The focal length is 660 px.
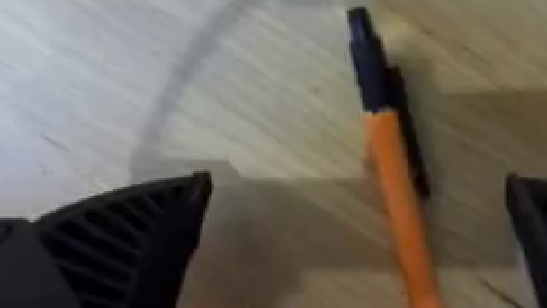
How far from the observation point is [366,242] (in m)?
0.221

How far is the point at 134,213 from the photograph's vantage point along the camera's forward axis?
0.185 metres

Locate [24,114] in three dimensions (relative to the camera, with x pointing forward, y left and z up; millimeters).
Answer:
(236, 84, 14)

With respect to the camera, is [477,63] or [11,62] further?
[11,62]

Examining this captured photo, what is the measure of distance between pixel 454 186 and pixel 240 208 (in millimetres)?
72

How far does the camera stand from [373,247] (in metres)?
0.221

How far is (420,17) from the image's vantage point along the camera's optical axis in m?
0.205

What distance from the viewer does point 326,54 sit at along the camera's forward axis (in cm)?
21.3

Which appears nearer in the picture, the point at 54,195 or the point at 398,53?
the point at 398,53

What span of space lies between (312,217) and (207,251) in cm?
3.8

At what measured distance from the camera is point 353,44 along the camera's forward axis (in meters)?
0.204

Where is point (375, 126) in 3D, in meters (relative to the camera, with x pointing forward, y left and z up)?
(0.204, -0.032, 0.008)

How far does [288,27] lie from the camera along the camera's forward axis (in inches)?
8.41

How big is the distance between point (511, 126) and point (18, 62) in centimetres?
16.6

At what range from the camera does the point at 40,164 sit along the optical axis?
238 millimetres

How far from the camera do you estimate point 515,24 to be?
19.9 centimetres

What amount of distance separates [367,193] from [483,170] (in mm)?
39

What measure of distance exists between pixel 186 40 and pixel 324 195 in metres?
0.069

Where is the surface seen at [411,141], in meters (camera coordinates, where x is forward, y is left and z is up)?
(0.207, -0.044, 0.004)

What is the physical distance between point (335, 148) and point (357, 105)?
0.63 inches

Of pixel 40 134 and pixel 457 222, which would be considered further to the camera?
pixel 40 134
